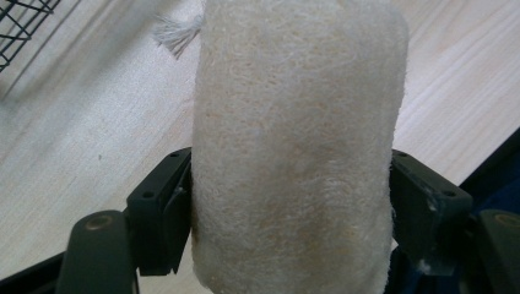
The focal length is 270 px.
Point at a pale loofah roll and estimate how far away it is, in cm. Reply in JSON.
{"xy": [301, 77], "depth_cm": 5.9}
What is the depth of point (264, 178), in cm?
6.4
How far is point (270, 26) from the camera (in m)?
0.058
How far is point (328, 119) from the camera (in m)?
0.061
